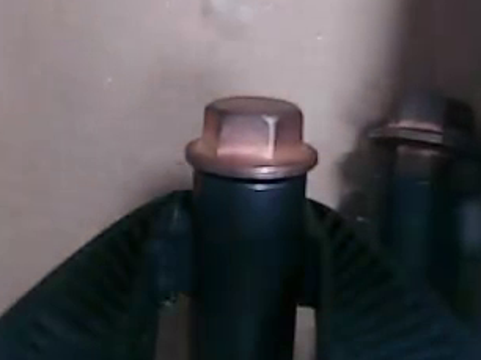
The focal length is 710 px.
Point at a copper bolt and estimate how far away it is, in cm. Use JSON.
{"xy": [252, 134], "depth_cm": 12.0}
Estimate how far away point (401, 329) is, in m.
0.096
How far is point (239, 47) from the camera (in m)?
0.185
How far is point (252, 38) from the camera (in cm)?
18.5
